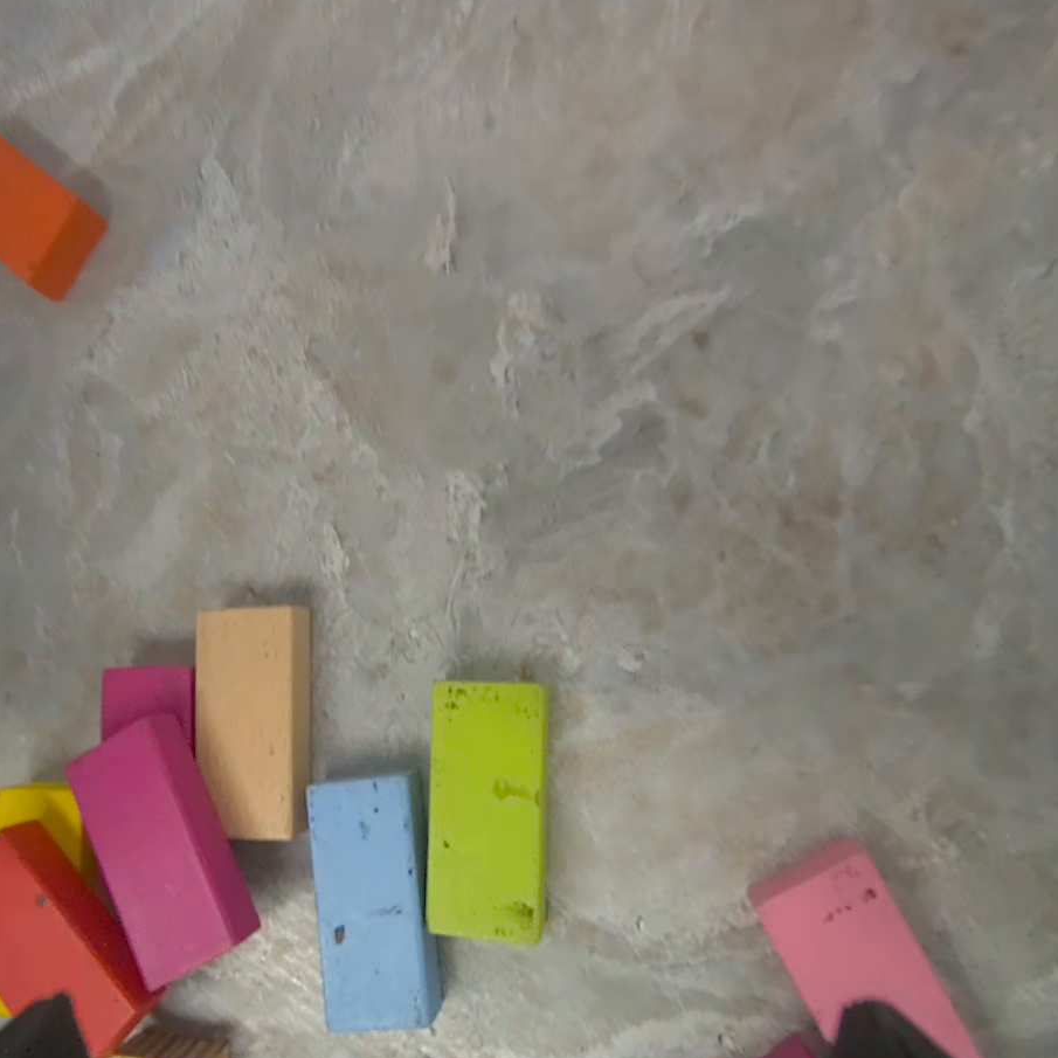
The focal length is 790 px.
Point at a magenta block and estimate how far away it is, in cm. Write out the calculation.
Pixel: (173, 882)
Endpoints: (100, 873), (220, 824)
Size in pixels = sqrt((220 - 100)**2 + (873 - 824)**2) = 130 px
Actual size ~ 3.3 cm
Distance from the camera = focal length * actual size / size in pixels = 790 * 3.3 / 130 = 20.1 cm
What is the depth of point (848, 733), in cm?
20.3
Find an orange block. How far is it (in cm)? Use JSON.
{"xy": [9, 205], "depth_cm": 24.8}
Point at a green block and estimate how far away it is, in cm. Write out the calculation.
Pixel: (485, 789)
Endpoints: (429, 811), (542, 814)
Size in pixels = sqrt((542 - 429)**2 + (814 - 811)**2) = 113 px
Actual size ~ 3.0 cm
Distance from the camera = focal length * actual size / size in pixels = 790 * 3.0 / 113 = 21.0 cm
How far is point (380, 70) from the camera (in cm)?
24.3
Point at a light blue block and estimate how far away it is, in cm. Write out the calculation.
Pixel: (375, 955)
Endpoints: (318, 910), (423, 900)
Size in pixels = sqrt((423 - 318)**2 + (910 - 900)**2) = 105 px
Actual size ~ 2.9 cm
Distance from the camera = focal length * actual size / size in pixels = 790 * 2.9 / 105 = 21.8 cm
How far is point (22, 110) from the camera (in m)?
0.268
